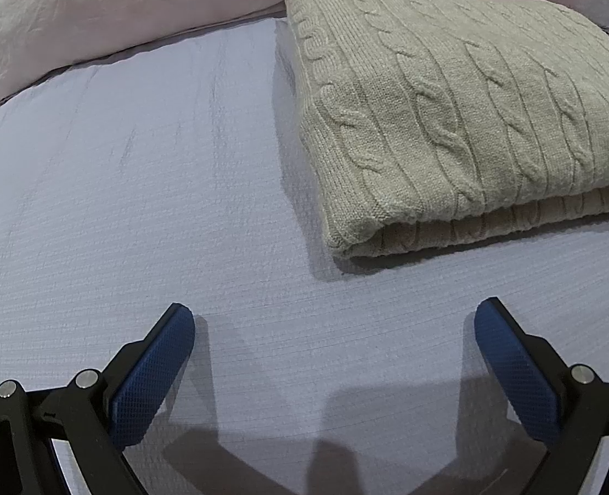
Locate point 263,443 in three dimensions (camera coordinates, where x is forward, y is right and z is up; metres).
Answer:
(0.097, -0.015, -0.065)

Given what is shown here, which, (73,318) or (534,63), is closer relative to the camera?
(534,63)

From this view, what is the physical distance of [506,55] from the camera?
0.10m

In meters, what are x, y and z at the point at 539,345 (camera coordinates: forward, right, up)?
(0.071, 0.061, -0.028)

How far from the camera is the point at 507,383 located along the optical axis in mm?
77

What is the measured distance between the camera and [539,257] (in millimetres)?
119

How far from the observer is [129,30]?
0.22m

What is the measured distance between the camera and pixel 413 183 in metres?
0.11

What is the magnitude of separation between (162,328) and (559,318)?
0.14 metres

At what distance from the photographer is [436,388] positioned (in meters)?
0.10

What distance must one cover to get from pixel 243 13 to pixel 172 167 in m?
0.18

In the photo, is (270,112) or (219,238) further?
(270,112)

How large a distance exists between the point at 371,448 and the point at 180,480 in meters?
0.07

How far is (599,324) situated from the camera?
99mm

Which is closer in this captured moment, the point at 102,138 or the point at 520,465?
the point at 520,465

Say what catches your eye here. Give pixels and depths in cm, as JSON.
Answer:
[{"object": "bed sheet", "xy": [90, 209], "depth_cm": 15.0}]

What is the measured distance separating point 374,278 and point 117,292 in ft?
0.34

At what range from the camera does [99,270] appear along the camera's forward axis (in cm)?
13.1
